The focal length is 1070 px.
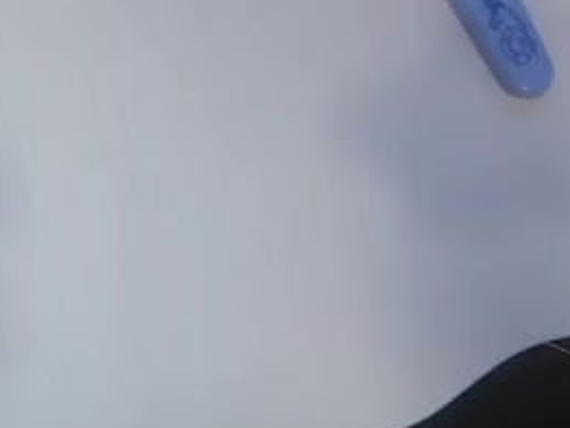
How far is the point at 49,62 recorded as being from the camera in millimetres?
293

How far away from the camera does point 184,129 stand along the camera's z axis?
302 mm

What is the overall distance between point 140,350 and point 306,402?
51mm

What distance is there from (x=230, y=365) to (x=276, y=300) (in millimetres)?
23

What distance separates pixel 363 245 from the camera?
1.028ft

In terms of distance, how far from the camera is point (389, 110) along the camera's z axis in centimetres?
31.5

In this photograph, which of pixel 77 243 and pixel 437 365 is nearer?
pixel 77 243

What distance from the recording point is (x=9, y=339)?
290mm

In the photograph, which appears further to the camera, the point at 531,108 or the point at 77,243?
the point at 531,108

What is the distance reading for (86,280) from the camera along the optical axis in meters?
0.29

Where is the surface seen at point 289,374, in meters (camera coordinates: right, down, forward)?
(0.001, 0.046, 0.308)

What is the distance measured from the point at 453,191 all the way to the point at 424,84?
0.03 meters

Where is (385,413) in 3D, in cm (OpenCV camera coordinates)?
(2.9, 5.8, 31.5)

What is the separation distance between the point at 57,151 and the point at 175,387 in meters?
0.07

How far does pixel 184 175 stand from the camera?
0.30 meters

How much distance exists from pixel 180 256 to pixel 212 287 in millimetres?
13

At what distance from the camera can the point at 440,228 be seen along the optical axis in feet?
1.04

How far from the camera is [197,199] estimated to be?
0.993ft

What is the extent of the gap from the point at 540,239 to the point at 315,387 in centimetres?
7.9

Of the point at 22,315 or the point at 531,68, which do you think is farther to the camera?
the point at 531,68

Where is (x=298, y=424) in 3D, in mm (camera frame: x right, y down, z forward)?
(4, 61, 309)
